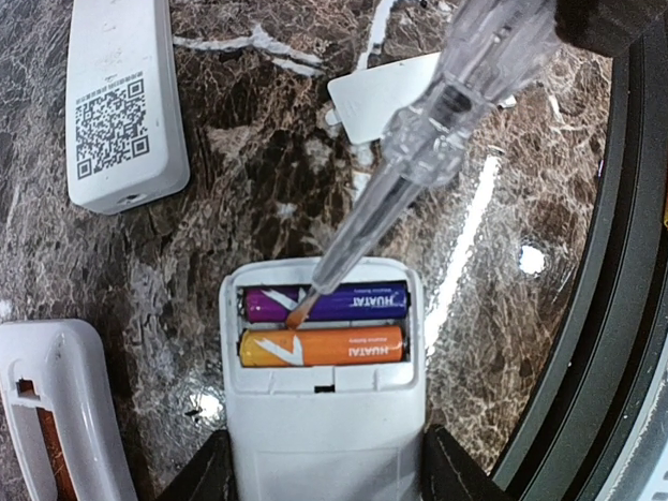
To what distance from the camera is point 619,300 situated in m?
0.107

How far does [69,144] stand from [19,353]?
68mm

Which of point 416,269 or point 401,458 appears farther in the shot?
point 416,269

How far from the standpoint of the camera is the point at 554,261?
10.8cm

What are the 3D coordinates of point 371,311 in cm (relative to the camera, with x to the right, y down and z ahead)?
(1.0, 1.6, 9.4)

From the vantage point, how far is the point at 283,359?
0.091 meters

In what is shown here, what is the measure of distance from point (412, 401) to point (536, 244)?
65 millimetres

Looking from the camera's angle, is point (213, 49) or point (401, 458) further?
point (213, 49)

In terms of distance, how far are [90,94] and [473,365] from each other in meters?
0.146

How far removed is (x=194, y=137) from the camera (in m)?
0.110

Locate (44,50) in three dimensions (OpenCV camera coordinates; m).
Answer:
(-0.131, -0.091, 0.113)

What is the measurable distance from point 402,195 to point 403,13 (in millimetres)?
99

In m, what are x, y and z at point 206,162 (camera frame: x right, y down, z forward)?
(-0.040, -0.028, 0.110)

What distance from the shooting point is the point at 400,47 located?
0.374ft

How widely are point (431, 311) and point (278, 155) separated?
66mm

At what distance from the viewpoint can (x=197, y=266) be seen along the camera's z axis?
0.107 meters

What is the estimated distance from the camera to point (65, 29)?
11.4 cm

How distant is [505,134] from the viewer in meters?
0.112

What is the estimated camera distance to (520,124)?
112 millimetres

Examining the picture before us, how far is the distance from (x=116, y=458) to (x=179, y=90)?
12.6 cm

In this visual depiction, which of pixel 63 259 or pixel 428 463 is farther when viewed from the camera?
pixel 63 259
